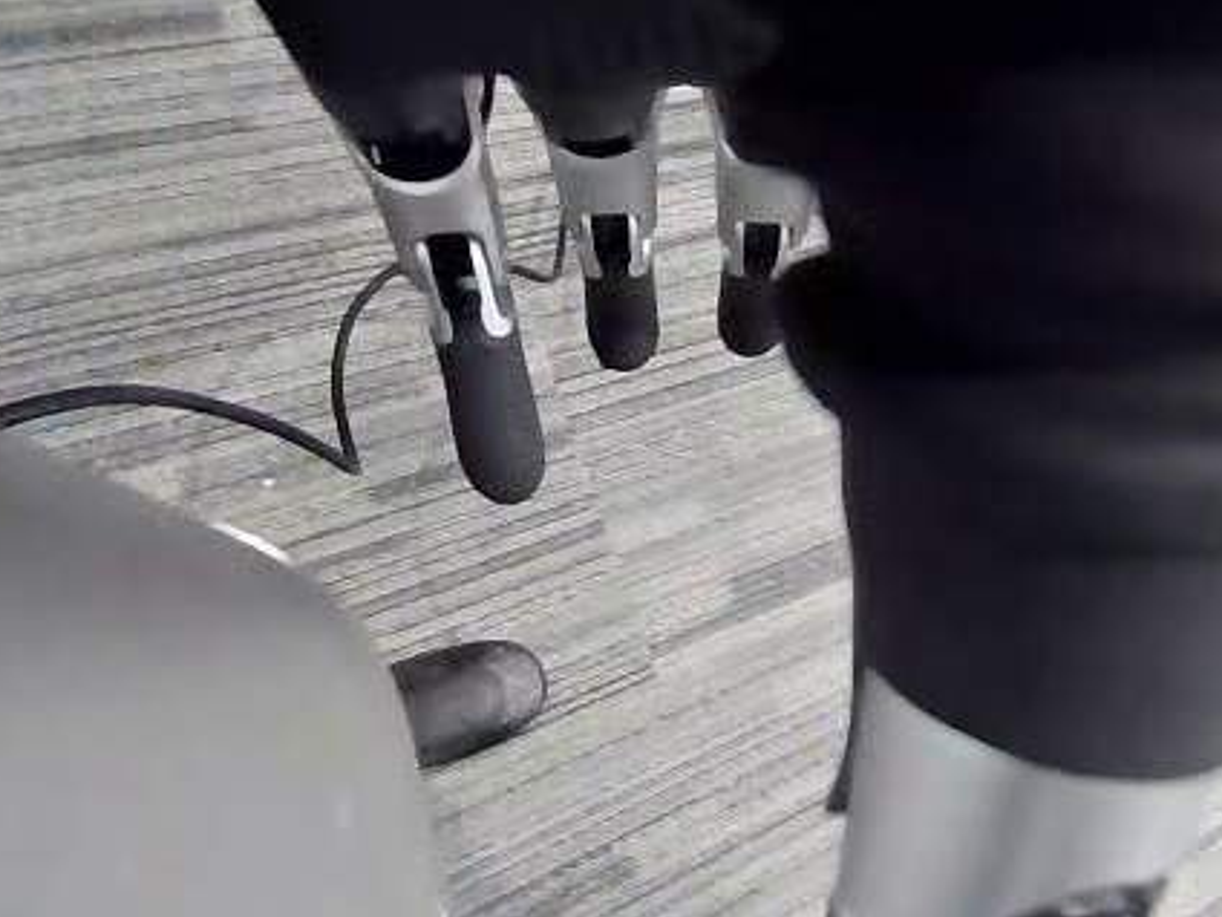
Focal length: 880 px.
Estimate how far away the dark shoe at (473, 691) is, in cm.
57.5
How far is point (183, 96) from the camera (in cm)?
55.5
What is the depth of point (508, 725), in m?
0.585
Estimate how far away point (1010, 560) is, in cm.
6.7
